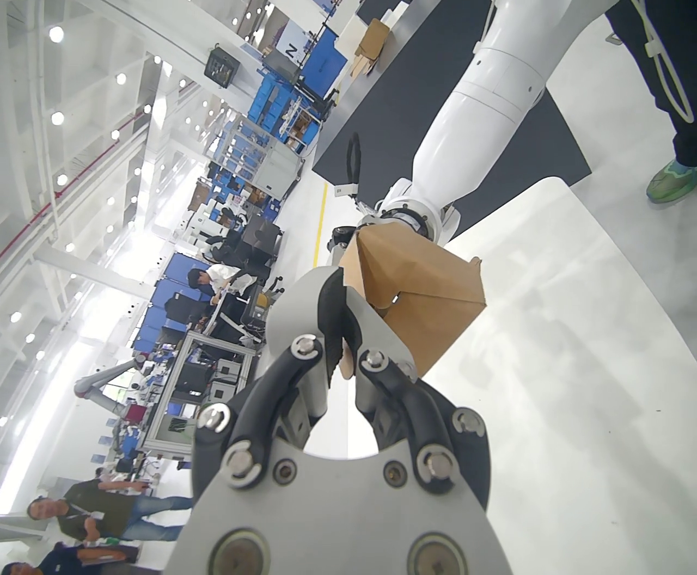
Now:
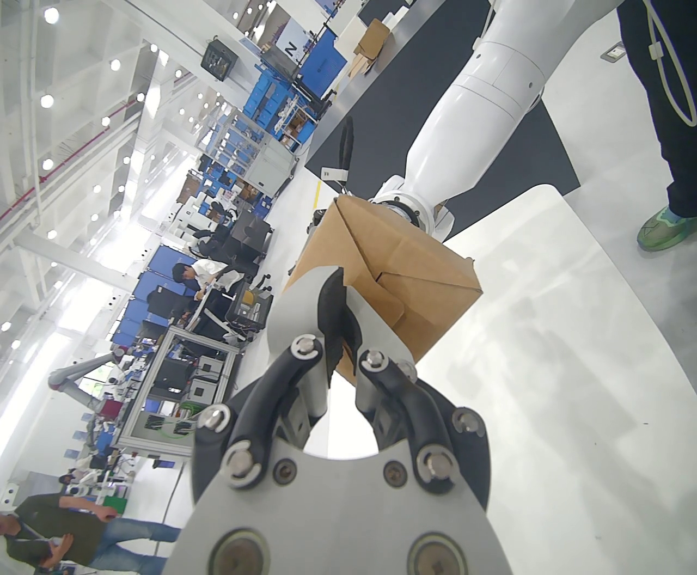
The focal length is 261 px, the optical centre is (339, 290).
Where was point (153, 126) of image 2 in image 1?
[161, 136]
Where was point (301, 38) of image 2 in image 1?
[301, 39]
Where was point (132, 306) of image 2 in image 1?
[151, 313]
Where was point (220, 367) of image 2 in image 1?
[238, 369]
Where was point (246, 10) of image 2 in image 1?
[245, 15]
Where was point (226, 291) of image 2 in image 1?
[240, 294]
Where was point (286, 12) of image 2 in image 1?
[285, 14]
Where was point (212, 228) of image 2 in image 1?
[224, 234]
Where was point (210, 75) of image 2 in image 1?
[213, 83]
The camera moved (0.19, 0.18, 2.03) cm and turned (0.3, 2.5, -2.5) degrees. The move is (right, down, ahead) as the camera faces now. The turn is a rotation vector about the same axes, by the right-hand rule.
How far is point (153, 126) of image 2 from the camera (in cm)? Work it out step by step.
Match in image 1: (161, 136)
Lens distortion: too large to triangulate
Depth by eye ≈ 558.4 cm
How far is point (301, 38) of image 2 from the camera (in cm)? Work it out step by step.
Match in image 1: (301, 39)
Lens distortion: too large to triangulate
Depth by eye ≈ 526.6 cm
